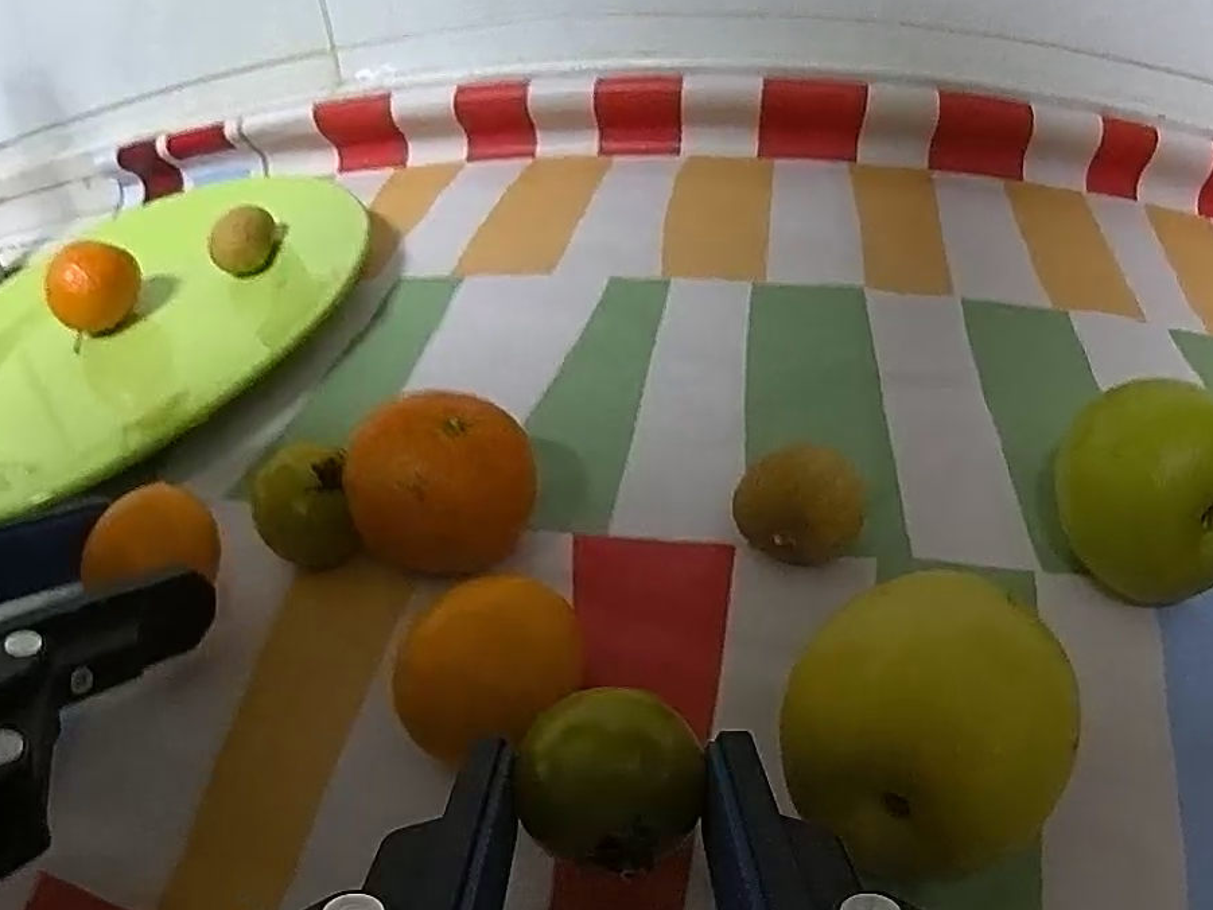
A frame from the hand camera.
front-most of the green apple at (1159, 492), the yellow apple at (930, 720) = yellow apple
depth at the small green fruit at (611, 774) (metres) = 0.110
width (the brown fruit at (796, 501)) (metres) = 0.028
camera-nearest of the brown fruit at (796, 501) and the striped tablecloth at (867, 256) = brown fruit
